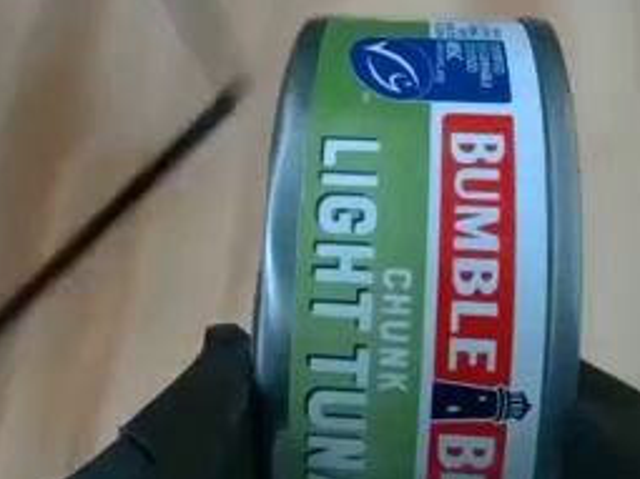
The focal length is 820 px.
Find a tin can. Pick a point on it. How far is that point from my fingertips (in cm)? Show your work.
Where the fingertips would meet: at (379, 374), depth ~ 11.0 cm
Tin can: at (415, 337), depth ~ 8.0 cm
Ahead = object depth - fingertip depth = 8.0 - 11.0 = -3.0 cm
Right of the fingertips ~ 0.1 cm
Down from the fingertips ~ -0.9 cm
Straight-line distance = sqrt(ahead**2 + right**2 + down**2) = sqrt((-3.0)**2 + 0.1**2 + (-0.9)**2) = 3.1 cm
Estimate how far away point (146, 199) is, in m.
0.354
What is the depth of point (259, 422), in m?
0.086
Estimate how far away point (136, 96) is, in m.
0.382
